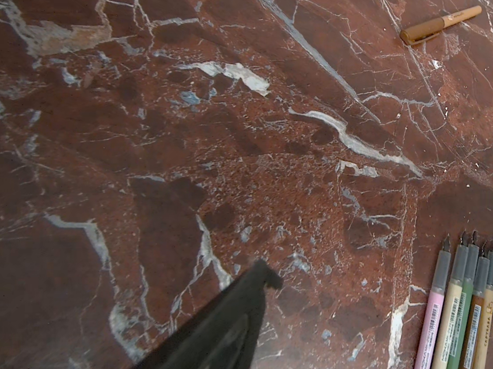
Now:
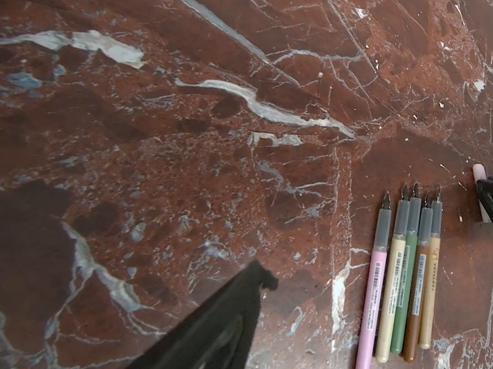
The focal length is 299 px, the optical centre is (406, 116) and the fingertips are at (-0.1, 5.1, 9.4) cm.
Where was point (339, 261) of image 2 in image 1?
[399, 295]
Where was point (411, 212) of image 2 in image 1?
[469, 259]
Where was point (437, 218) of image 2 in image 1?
[492, 270]
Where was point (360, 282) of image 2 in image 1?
[416, 320]
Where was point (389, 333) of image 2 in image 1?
out of view
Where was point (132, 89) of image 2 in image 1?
[257, 112]
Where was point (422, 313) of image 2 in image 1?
out of view
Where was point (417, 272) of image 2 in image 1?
[471, 323]
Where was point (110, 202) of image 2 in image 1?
[230, 204]
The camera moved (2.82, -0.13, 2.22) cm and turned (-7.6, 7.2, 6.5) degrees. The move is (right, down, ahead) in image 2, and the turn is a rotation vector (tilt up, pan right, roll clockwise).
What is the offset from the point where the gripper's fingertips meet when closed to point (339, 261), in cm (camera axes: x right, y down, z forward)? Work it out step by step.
In image 1: (399, 295)
Lens distortion: small
Without the rotation = (399, 295) rotated by (7.6, -7.2, -6.5) degrees = (380, 248)
Parallax in x = 380 - 339 = 41 px
Pixels from centre = 380 - 406 = -26 px
Depth = (focal length * move right - pixels from centre * move ahead) / parallax = (299 * 2.82 - (-26) * 2.22) / 41 = (843.18 - (-57.72)) / 41 = 900.9 / 41 = 22.0 cm
Right of the camera ~ -4.9 cm
Down from the camera ~ 10.0 cm
From the fingertips = (right, down, depth) - fingertips = (-4.9, 10.0, 22.0) - (-0.1, 5.1, 9.4) = (-4.8, 4.9, 12.6) cm
Between the fingers? no
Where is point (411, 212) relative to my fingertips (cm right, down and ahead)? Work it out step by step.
In image 1: (469, 259)
Lens distortion: small
Without the rotation = (469, 259) rotated by (7.6, -7.2, -6.5) degrees = (441, 205)
Parallax in x = 441 - 411 = 30 px
Pixels from centre = 441 - 406 = 35 px
Depth = (focal length * move right - pixels from centre * move ahead) / parallax = (299 * 2.82 - 35 * 2.22) / 30 = (843.18 - 77.7) / 30 = 765.48 / 30 = 25.5 cm
Right of the camera ~ 0.5 cm
Down from the camera ~ 7.6 cm
From the fingertips = (right, down, depth) - fingertips = (0.5, 7.6, 25.5) - (-0.1, 5.1, 9.4) = (0.6, 2.5, 16.1) cm
Between the fingers? no
